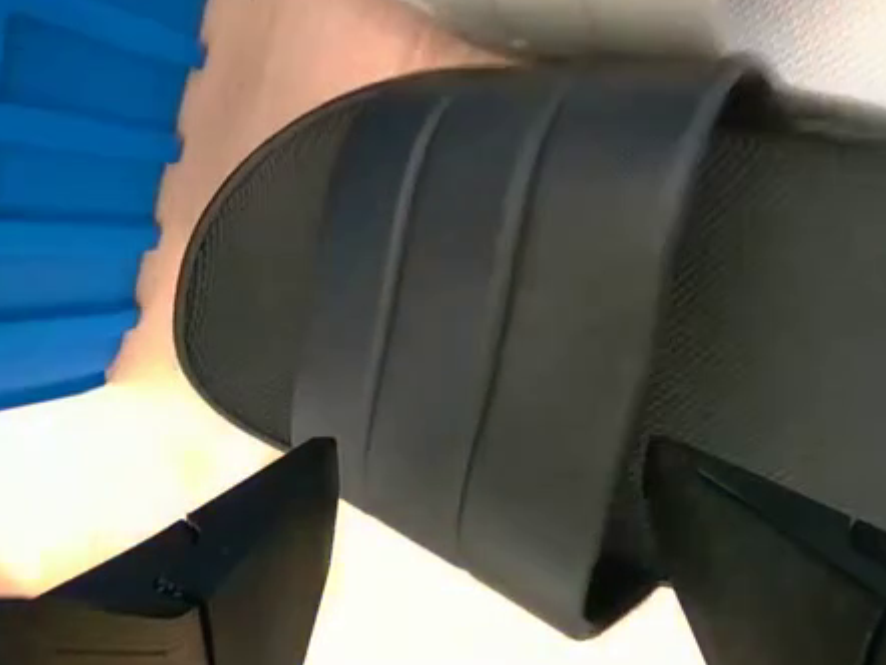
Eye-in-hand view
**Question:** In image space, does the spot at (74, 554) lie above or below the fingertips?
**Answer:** below

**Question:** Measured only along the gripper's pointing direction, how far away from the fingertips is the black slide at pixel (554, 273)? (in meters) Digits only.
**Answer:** 0.027

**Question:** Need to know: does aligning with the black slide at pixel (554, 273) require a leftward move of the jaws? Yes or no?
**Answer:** no

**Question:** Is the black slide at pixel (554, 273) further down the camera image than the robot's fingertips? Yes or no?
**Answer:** no

